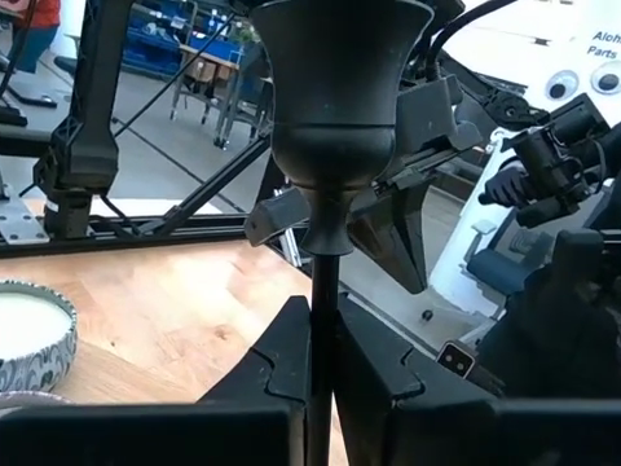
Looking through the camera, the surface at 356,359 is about 3.0 inches away.
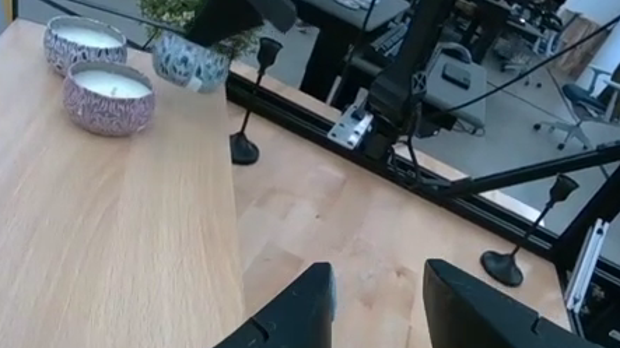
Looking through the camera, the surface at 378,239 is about 24.2 inches away.
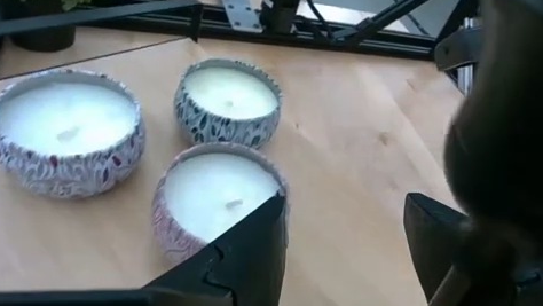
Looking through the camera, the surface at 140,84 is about 10.0 inches away.
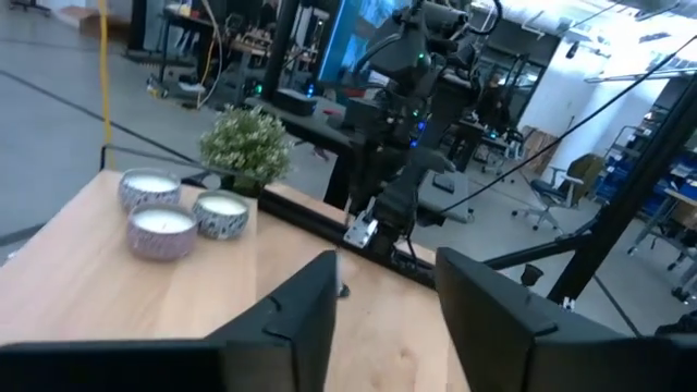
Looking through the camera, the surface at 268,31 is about 190.2 inches away.
